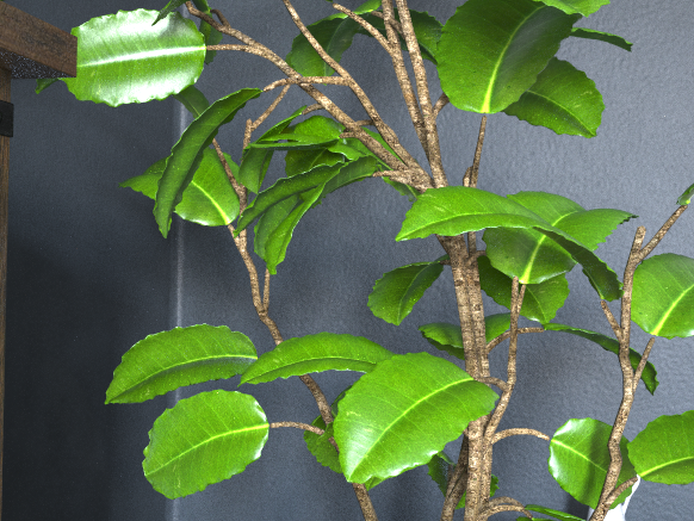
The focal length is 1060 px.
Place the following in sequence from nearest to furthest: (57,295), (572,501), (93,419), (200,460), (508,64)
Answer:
1. (508,64)
2. (200,460)
3. (57,295)
4. (93,419)
5. (572,501)

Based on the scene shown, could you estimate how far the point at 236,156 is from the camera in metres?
2.37

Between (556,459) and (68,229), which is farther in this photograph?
(68,229)

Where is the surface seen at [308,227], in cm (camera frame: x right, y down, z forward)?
(-8, -7, 233)

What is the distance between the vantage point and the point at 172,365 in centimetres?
144

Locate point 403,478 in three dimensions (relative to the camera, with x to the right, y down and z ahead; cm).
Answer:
(12, 47, 226)

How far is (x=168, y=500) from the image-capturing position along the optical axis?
2382 millimetres

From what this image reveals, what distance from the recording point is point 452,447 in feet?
7.35

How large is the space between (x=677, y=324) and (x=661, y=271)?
0.29 ft

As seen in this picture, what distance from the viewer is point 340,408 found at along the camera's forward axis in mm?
972

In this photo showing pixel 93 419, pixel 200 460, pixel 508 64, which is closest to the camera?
pixel 508 64

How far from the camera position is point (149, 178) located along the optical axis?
1.51m

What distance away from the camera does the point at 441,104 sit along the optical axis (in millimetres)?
1186

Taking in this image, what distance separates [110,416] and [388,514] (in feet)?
2.06

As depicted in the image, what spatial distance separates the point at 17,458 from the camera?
70.0 inches

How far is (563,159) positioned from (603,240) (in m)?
1.10

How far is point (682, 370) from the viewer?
213 centimetres

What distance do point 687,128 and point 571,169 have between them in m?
0.25

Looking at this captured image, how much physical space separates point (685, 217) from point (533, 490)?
644 mm

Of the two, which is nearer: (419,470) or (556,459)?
(556,459)

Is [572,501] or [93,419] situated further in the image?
[572,501]

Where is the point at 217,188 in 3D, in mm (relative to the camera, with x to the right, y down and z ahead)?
(-181, -100, 1484)

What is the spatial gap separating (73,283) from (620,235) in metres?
1.09
